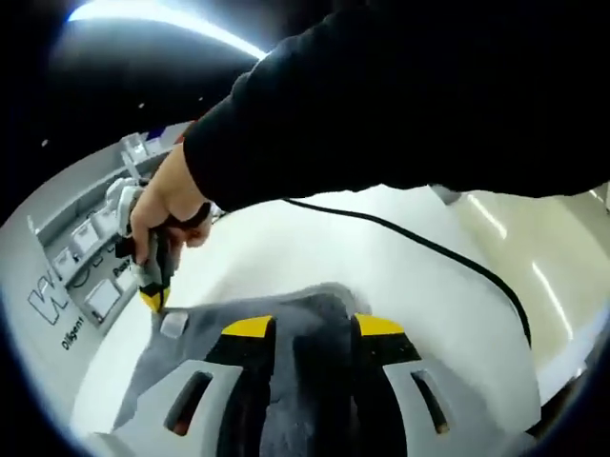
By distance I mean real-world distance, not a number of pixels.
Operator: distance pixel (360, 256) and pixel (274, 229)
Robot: Roughly 21.9 centimetres
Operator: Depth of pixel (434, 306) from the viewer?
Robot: Roughly 11.2 centimetres
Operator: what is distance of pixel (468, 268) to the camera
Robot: Roughly 11.5 centimetres
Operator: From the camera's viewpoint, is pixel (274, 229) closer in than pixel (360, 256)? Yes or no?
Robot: No
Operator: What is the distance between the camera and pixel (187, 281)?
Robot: Roughly 40.3 centimetres
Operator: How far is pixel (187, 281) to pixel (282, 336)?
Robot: Roughly 37.2 centimetres
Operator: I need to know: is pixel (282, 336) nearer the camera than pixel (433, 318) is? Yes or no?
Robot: No
